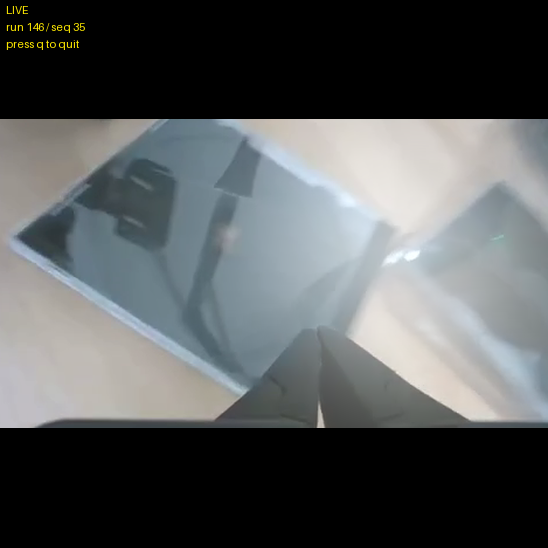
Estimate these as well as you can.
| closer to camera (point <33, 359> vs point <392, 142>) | point <33, 359> |
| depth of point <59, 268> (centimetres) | 16.4 |
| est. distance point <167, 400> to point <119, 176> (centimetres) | 11.3 |
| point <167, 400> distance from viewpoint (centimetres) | 15.3 |
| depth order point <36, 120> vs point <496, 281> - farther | point <496, 281> |
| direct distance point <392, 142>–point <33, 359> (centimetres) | 25.1 |
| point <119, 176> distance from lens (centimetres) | 19.3 |
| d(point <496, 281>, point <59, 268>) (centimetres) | 24.5 |
